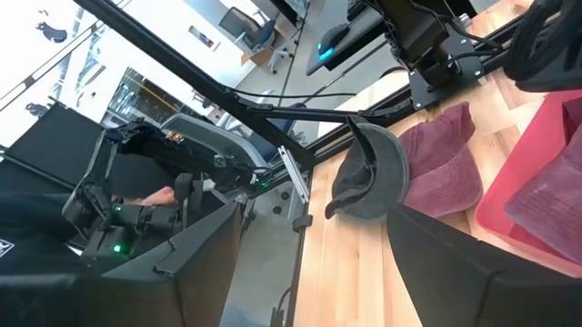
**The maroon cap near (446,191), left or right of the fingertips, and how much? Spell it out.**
Two hundred ten millimetres right.

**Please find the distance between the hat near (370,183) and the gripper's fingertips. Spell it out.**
Four hundred forty-three millimetres.

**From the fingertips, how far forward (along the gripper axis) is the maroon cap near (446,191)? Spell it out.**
Two hundred seventy-five millimetres.

